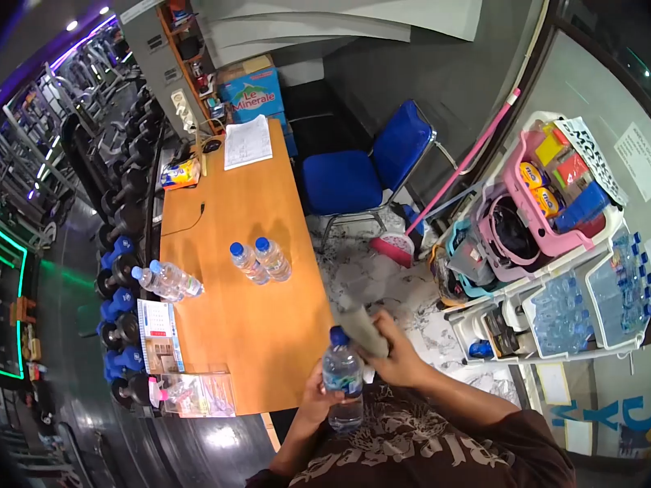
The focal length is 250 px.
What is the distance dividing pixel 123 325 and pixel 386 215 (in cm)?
172.2

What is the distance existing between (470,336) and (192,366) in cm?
158.0

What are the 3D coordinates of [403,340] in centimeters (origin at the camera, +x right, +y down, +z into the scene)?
(11.6, 14.4, 34.1)

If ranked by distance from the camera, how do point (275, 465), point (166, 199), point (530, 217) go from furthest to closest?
1. point (166, 199)
2. point (530, 217)
3. point (275, 465)

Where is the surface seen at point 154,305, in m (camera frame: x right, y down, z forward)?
(-0.591, 0.211, 0.700)

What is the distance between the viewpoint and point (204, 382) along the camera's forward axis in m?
0.65

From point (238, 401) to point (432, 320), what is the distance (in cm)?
127.1

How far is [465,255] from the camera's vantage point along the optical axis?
108.1 cm

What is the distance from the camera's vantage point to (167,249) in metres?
0.87

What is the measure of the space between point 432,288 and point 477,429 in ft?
4.49

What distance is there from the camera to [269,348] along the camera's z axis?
2.257 feet

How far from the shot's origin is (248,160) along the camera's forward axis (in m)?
1.02

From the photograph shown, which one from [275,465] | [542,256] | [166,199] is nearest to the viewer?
[275,465]

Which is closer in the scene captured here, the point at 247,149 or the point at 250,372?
the point at 250,372

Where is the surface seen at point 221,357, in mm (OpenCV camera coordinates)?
(-330, 356, 689)

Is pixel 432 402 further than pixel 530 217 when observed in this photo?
No

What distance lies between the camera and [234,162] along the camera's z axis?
3.356 ft

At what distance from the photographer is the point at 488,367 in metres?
1.28

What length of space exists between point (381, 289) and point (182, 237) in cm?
121.8

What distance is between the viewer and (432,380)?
31.5 centimetres

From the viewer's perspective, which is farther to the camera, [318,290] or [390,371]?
[318,290]

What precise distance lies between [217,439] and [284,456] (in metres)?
1.50

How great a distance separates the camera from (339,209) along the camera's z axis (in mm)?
1325
